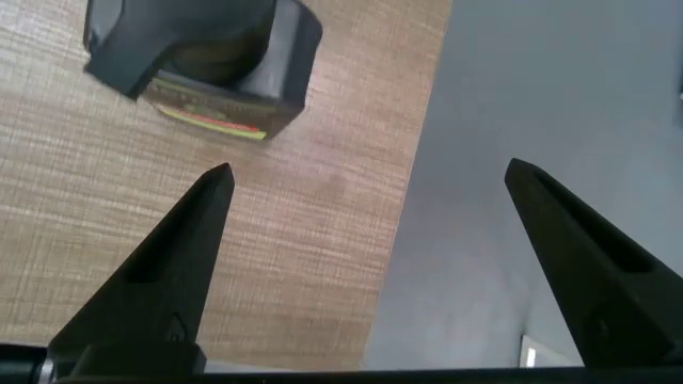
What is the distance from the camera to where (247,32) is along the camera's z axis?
0.075 metres

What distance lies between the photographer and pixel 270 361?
211 millimetres

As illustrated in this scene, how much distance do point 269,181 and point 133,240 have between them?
0.078 metres

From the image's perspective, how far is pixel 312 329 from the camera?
21.7 cm

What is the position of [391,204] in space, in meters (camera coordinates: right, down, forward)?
(0.032, 0.009, 0.231)

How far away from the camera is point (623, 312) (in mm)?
71

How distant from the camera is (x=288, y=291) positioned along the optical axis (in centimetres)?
21.2

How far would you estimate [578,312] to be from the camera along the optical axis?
0.085m

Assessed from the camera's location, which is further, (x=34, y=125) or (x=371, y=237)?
(x=371, y=237)

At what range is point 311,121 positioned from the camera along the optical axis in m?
0.213

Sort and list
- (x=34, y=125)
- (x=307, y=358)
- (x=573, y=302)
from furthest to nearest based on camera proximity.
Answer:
(x=307, y=358) > (x=34, y=125) > (x=573, y=302)

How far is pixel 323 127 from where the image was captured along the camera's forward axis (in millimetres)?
215

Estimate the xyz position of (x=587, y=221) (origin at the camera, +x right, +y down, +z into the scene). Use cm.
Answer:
(6.3, 0.8, 8.9)

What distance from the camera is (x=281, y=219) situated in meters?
0.209

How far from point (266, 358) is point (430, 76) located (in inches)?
8.27

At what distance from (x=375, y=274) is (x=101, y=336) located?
181 mm

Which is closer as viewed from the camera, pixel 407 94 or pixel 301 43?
pixel 301 43

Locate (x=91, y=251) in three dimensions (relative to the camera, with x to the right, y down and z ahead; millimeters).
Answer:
(-129, 31, 179)

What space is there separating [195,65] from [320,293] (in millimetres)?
163

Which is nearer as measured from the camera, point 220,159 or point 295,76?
point 295,76

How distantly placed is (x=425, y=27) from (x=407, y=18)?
1.4 centimetres

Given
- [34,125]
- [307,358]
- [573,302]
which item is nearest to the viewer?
[573,302]

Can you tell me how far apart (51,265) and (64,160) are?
53 millimetres
